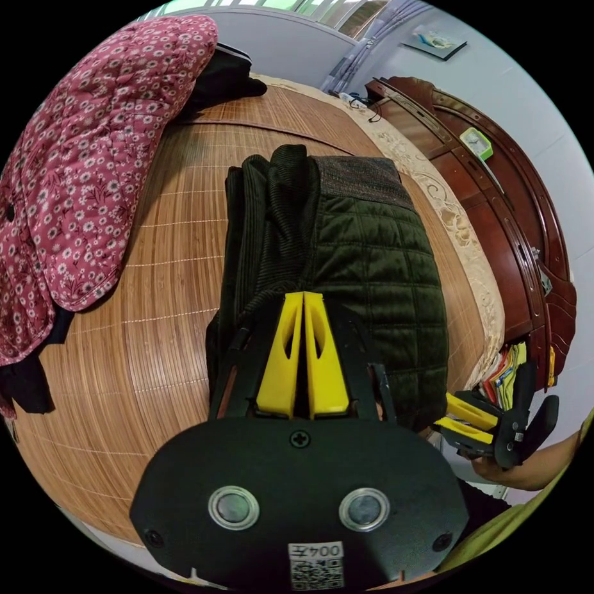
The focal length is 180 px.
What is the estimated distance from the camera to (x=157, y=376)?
0.147 m

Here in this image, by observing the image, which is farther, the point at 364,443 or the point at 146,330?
the point at 146,330

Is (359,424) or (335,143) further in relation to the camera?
(335,143)

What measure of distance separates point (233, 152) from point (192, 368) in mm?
379

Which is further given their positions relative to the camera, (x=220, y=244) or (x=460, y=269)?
(x=460, y=269)

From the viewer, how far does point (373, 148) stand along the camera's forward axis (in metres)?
0.581

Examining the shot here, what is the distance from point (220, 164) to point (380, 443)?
0.396m

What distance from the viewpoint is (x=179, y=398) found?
149 millimetres

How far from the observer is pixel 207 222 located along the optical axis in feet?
0.728

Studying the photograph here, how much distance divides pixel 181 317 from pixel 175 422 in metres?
0.117

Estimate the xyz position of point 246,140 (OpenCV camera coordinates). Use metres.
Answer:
(-0.113, -0.345, 0.301)

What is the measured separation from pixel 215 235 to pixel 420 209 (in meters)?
0.716

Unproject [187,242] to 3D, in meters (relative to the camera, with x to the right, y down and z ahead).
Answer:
(-0.142, -0.071, 0.203)

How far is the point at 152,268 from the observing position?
6.96 inches

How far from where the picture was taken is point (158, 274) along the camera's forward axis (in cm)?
17.8

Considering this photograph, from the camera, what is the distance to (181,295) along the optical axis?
0.602ft

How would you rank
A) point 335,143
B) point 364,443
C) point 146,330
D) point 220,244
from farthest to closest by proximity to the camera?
point 335,143, point 220,244, point 146,330, point 364,443

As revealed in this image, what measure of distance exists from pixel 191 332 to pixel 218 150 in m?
0.339

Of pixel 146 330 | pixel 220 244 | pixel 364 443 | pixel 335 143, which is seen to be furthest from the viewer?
pixel 335 143

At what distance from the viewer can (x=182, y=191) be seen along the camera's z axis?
0.718 feet

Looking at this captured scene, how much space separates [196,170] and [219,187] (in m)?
0.063

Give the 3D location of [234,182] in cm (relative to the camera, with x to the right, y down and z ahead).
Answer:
(-7.7, -14.1, 19.1)

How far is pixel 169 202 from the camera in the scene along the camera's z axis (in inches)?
8.13
